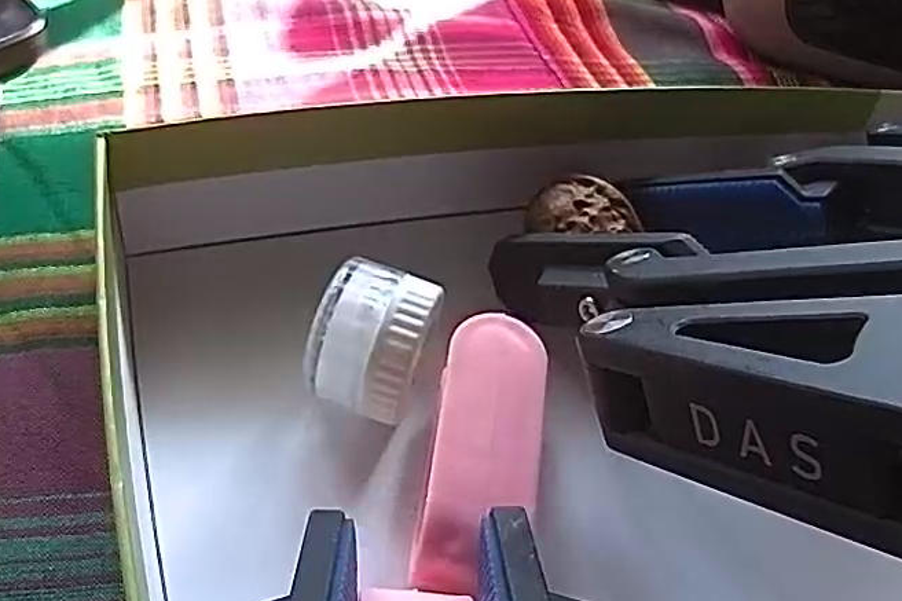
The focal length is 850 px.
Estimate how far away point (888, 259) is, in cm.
9.6
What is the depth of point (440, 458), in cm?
13.1
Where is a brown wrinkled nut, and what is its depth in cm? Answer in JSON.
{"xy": [576, 206], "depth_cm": 17.2}
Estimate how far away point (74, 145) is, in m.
0.200
